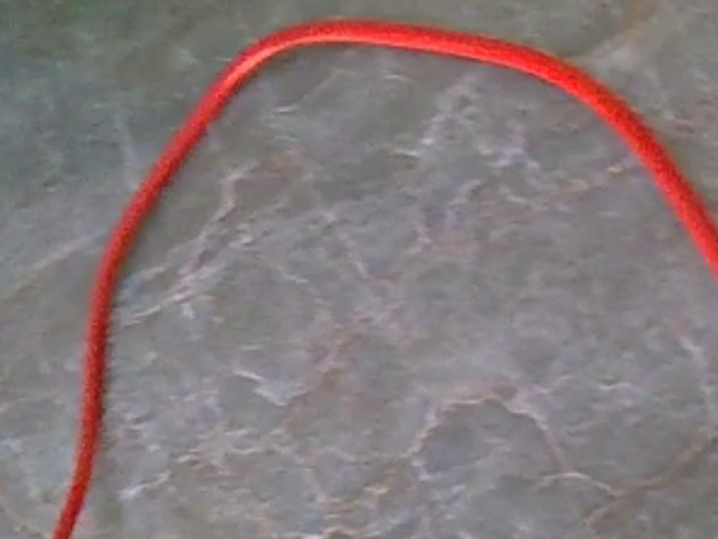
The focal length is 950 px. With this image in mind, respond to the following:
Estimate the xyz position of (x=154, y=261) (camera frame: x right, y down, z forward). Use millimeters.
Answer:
(-38, -1, 187)

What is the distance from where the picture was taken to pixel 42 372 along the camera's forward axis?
204 millimetres

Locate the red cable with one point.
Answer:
(452, 42)

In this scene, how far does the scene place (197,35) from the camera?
186 millimetres

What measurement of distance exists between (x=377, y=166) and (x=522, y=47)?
30 mm

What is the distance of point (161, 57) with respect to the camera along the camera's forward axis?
19.1cm

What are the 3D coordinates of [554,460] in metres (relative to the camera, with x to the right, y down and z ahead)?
(0.028, 0.027, 0.132)

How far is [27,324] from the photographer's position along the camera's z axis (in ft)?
0.686

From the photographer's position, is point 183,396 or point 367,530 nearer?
point 367,530

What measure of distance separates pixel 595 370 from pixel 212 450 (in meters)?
0.076

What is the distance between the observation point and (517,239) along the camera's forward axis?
0.458ft

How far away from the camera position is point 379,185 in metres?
0.156

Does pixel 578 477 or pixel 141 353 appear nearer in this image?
pixel 578 477

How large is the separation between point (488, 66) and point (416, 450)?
0.195 ft

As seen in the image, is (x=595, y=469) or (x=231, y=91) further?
(x=231, y=91)

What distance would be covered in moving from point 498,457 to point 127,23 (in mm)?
116

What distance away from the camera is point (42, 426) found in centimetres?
20.3

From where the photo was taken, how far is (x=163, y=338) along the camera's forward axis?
0.184m
